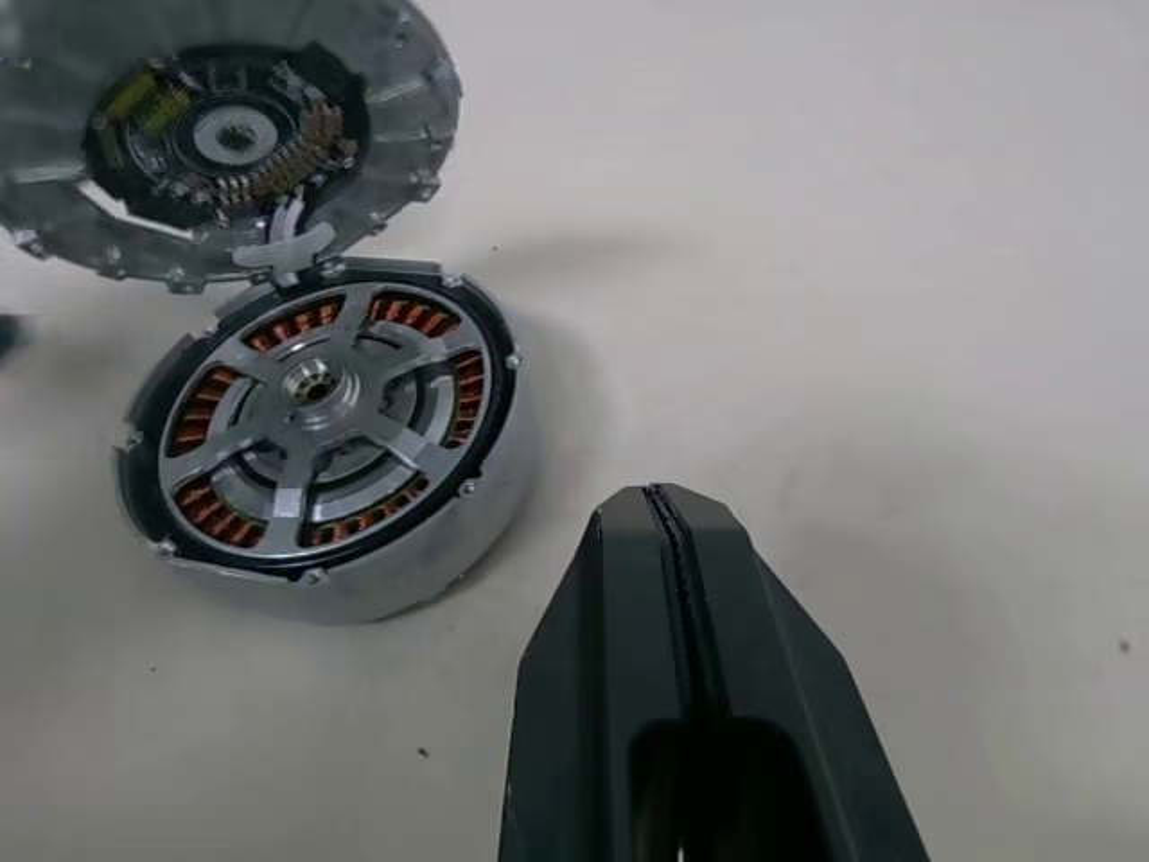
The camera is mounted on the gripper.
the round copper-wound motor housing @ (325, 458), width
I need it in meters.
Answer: 0.091 m
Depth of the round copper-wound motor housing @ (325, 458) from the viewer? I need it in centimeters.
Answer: 15.9 cm
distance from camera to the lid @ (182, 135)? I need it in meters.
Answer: 0.144 m
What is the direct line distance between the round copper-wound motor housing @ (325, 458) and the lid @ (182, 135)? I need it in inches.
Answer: 2.9 in
